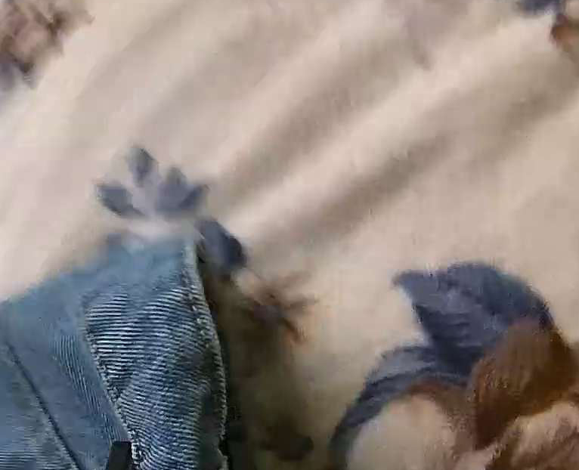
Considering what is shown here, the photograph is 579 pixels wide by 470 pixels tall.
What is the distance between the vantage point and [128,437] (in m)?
0.095

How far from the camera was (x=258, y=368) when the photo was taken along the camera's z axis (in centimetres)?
13.5

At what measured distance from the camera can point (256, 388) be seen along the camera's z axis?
0.133m

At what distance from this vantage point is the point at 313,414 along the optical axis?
0.430 ft

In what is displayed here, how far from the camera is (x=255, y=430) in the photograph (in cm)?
12.9

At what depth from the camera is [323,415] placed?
13.1 centimetres

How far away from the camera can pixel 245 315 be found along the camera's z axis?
0.140 m

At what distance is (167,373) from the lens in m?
0.102
